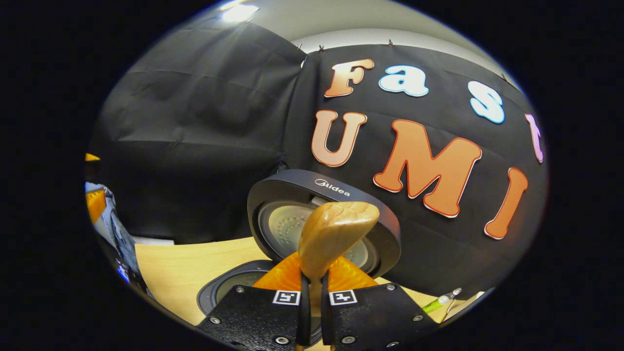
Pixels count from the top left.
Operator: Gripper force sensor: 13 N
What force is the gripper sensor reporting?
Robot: The gripper force sensor is reporting 13 N.
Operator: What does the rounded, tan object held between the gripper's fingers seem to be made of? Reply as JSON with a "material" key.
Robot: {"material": "wood"}
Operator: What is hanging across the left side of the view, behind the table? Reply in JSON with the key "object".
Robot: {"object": "black cloth"}
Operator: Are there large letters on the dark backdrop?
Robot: Yes, there are large letters on the dark backdrop.
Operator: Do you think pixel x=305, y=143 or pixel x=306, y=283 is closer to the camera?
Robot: Pixel x=306, y=283
